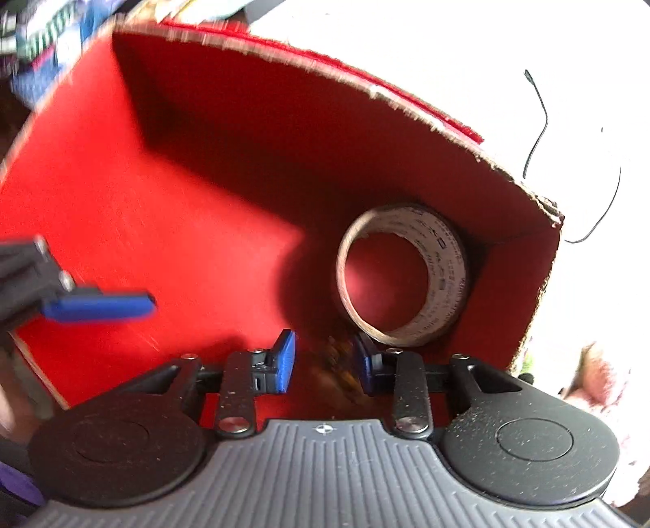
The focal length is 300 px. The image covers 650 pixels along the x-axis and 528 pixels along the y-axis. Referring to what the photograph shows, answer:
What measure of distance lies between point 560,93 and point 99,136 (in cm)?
50.6

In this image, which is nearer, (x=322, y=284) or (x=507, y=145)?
(x=322, y=284)

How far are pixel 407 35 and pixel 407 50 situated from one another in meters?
0.03

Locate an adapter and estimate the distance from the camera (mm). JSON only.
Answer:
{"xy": [529, 77], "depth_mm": 265}

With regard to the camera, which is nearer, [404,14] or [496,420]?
[496,420]

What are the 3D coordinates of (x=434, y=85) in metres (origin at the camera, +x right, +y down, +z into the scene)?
(0.108, -0.178, 0.255)

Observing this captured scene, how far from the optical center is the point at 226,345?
178 mm

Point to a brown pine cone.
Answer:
[339, 358]

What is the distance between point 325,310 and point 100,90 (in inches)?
8.51

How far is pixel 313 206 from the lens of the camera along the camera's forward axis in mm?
195

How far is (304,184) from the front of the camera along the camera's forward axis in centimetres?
19.8

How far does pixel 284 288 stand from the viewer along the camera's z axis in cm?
18.6

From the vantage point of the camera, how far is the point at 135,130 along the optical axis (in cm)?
18.9

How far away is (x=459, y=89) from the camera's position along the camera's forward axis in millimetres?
256

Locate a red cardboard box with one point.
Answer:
(134, 211)

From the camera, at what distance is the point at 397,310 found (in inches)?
7.07

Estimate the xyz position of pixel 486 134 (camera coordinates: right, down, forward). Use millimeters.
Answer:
(156, -124, 248)

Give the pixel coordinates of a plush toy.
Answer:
(601, 366)

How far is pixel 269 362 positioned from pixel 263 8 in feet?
1.29

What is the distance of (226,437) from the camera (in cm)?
5.1

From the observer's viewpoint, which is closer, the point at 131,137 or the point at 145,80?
the point at 145,80
